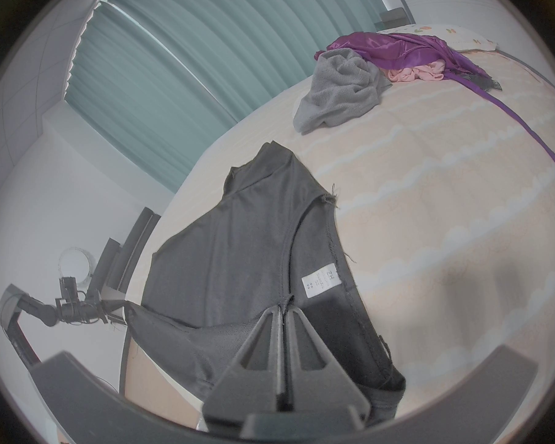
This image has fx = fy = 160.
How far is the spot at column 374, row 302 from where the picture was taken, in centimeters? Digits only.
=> 9.9
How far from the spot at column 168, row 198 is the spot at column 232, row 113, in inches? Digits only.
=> 69.5
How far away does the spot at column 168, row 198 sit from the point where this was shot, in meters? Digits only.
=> 2.277
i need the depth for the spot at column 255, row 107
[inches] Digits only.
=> 51.2
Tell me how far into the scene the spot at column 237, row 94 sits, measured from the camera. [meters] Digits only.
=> 1.200
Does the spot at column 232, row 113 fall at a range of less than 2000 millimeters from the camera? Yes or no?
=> Yes.
